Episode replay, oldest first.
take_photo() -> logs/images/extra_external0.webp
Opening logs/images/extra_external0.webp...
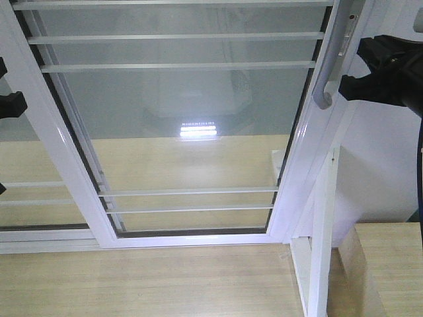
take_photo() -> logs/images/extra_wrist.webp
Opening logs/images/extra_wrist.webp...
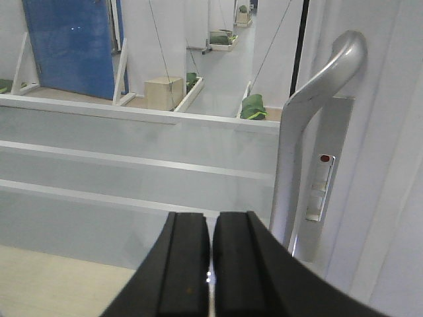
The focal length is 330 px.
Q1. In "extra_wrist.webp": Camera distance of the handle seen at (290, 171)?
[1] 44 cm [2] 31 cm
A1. [2]

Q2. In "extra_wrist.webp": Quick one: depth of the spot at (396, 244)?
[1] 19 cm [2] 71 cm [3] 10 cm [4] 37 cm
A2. [4]

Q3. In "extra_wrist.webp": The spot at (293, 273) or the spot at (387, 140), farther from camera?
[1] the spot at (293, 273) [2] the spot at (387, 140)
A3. [2]

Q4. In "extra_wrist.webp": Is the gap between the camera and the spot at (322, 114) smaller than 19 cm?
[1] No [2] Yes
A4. [1]

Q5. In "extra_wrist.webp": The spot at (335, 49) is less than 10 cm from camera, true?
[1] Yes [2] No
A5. [2]

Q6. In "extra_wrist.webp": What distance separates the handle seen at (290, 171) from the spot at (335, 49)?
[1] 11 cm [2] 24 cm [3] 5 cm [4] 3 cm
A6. [1]

